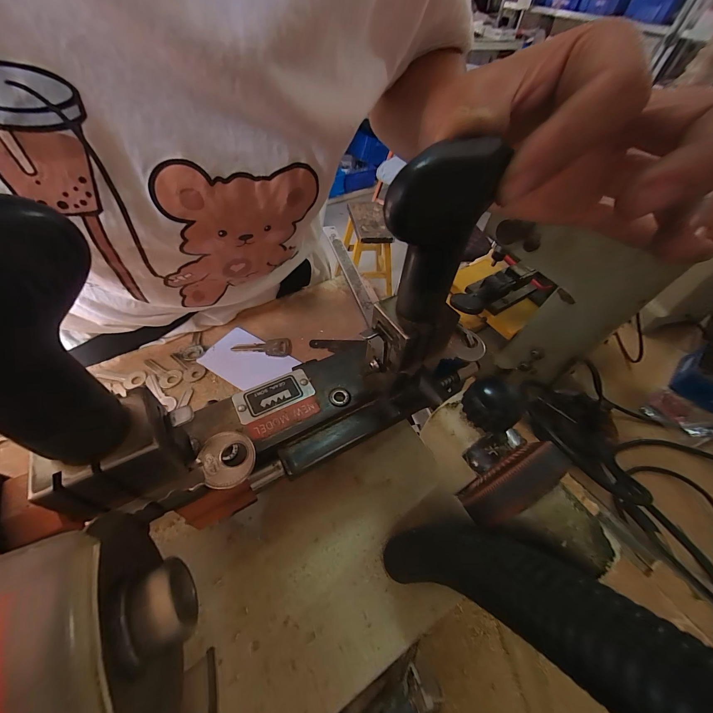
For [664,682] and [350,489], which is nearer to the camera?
[664,682]

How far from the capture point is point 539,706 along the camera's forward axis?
0.165 meters

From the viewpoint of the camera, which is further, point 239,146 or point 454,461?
point 239,146

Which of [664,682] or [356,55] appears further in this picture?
[356,55]

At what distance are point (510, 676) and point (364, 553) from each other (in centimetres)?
11.4

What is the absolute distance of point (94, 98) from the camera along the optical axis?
0.119 m

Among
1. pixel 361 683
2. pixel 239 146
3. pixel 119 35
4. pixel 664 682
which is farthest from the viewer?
pixel 239 146

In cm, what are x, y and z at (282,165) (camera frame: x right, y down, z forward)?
(-4.0, -10.4, 16.5)

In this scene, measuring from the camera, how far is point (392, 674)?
0.484 ft

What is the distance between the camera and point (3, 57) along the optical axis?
10.2 centimetres

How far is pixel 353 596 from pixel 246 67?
240 mm

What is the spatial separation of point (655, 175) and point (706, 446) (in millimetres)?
574

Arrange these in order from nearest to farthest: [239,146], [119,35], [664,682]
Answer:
1. [664,682]
2. [119,35]
3. [239,146]

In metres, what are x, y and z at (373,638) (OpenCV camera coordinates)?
(0.008, 0.130, 0.139)

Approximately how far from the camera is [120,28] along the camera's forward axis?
0.103 meters

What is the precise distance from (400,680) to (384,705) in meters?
0.011

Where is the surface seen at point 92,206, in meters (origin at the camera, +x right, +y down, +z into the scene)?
(-0.119, -0.067, 0.136)

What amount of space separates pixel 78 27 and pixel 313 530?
0.228 m

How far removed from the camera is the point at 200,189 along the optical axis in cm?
15.3

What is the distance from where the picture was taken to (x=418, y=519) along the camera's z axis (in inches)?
6.56

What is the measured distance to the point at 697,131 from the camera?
0.281ft

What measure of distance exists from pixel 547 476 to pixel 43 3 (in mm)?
225

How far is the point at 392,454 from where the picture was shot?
190mm
